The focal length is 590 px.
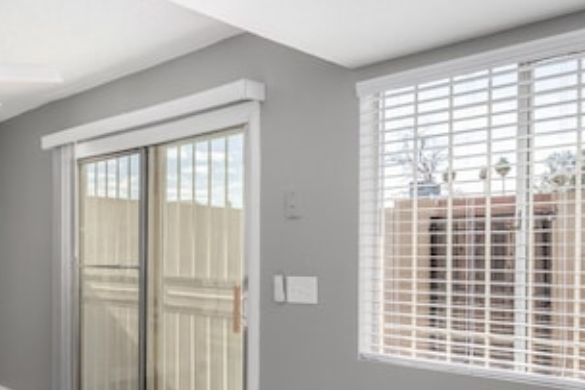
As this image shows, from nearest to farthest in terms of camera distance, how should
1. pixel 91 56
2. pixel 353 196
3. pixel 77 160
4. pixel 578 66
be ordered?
pixel 578 66
pixel 353 196
pixel 91 56
pixel 77 160

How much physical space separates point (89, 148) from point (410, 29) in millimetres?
2486

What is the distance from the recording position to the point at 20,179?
15.3 ft

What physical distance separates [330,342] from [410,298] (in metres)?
0.42

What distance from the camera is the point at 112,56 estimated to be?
11.2ft

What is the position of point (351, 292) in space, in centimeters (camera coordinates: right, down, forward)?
(24, 44, 270)

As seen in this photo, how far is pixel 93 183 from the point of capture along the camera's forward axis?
4.12 meters

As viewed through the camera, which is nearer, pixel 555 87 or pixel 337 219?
pixel 555 87

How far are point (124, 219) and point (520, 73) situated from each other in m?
2.49

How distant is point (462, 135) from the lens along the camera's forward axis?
2.52 metres

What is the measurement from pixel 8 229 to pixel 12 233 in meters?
0.08

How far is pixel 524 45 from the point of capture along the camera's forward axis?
7.81ft

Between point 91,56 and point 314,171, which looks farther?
point 91,56

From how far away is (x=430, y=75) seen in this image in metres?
2.58

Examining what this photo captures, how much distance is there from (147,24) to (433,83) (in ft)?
4.55

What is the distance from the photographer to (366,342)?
2662mm

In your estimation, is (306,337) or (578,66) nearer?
(578,66)

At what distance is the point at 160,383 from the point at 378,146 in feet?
6.58

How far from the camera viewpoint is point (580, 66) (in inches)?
90.5

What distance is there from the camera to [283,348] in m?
2.90

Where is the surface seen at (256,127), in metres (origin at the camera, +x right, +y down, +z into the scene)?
(-0.20, -0.33, 3.06)

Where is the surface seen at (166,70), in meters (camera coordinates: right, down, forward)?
(-0.76, -0.74, 3.54)

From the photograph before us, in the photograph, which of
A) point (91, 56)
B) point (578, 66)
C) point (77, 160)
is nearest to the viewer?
point (578, 66)
